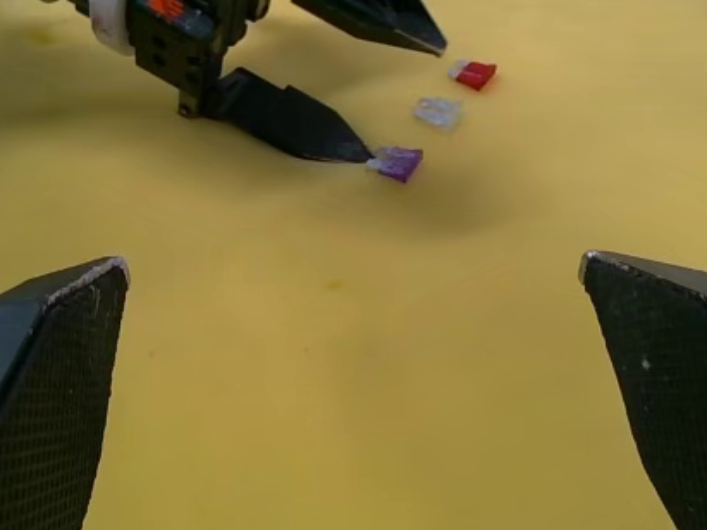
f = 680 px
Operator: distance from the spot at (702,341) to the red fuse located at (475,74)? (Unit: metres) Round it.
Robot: 0.26 m
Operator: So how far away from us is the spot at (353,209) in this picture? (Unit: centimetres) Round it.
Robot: 25 cm
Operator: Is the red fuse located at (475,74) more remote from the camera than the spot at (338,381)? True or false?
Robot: True
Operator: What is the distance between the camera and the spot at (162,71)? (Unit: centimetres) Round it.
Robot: 25 cm
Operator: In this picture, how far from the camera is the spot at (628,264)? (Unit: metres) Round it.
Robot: 0.10 m
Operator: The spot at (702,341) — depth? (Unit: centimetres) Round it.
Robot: 8 cm
